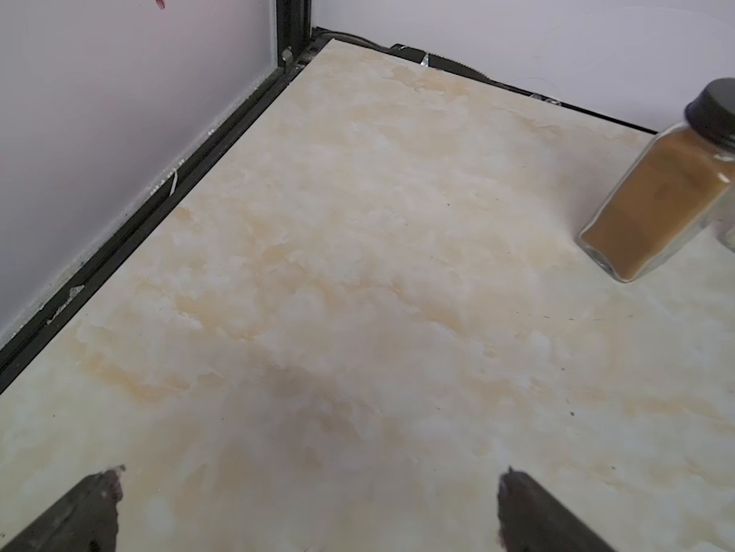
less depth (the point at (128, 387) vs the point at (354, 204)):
The point at (128, 387)
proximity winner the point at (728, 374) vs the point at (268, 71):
The point at (728, 374)
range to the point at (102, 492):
8.7 centimeters
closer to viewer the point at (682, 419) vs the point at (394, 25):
The point at (682, 419)
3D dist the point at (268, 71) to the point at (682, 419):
44.0 centimeters
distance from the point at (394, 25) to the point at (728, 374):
38.0 centimeters
